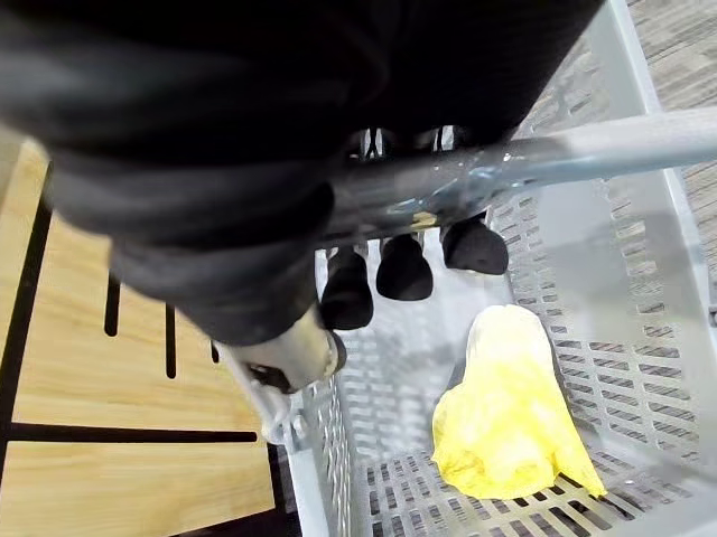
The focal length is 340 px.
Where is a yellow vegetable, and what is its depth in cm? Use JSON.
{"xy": [519, 399], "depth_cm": 25.2}
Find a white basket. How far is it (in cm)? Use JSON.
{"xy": [608, 265], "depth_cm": 23.7}
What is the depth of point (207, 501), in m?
0.384
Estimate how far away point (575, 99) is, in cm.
22.6
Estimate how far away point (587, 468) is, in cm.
23.8
